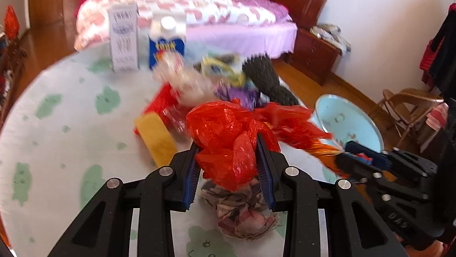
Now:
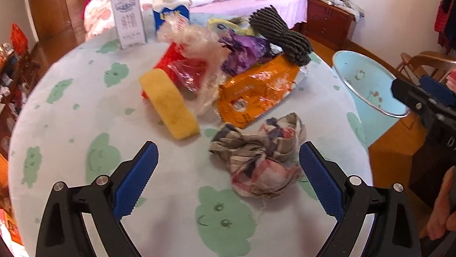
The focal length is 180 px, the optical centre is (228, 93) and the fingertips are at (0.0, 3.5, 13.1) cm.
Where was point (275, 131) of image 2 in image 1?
[258, 186]
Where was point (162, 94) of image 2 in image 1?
[158, 142]
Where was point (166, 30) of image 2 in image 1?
[162, 69]
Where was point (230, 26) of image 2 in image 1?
[224, 70]
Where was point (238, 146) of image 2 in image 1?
[224, 196]
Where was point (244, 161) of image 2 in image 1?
[230, 209]
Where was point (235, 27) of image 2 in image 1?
[228, 70]
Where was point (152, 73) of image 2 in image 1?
[148, 119]
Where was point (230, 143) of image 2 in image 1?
[218, 193]
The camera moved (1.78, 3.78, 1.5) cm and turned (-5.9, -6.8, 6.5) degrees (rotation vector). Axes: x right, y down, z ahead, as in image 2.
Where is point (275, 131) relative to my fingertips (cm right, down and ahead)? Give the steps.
Same point in image 1: (258, 186)
Lens distortion: too large to triangulate
Depth by eye ≈ 13.6 cm
Right of the camera ≈ 3.7 cm
Down from the camera ≈ 2.9 cm
Offset = (right, down, depth) - fingertips = (3.7, 2.9, 13.6) - (0.0, 3.5, 13.1) = (3.7, -0.6, 0.5) cm
Between the fingers? maybe
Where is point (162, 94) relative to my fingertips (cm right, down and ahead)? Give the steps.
Same point in image 1: (158, 142)
Lens distortion: too large to triangulate
Depth by eye ≈ 16.6 cm
Right of the camera ≈ -6.4 cm
Down from the camera ≈ 0.0 cm
Offset = (right, down, depth) - fingertips = (-6.4, 0.0, 16.6) - (0.0, 3.5, 13.1) = (-6.4, -3.5, 3.5) cm
Between the fingers? no
